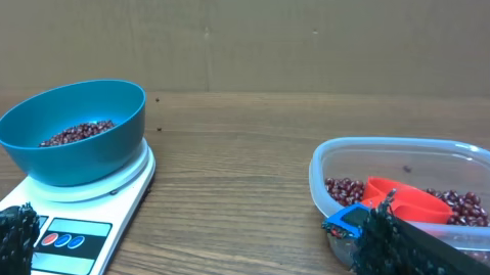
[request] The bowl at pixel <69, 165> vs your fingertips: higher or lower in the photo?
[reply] Higher.
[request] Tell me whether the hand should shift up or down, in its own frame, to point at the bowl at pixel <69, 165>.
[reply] Down.
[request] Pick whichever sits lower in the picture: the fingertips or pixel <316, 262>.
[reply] Pixel <316, 262>.
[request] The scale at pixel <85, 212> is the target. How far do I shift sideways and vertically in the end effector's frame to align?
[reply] Left 0.121 metres, down 0.173 metres.
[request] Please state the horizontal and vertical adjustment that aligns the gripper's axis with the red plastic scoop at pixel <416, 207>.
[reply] Right 0.167 metres, down 0.110 metres.
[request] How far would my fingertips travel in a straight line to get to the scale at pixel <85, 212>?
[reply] About 0.284 metres.
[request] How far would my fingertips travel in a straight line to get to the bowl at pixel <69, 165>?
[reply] About 0.263 metres.
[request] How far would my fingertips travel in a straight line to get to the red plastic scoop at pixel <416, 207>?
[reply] About 0.239 metres.
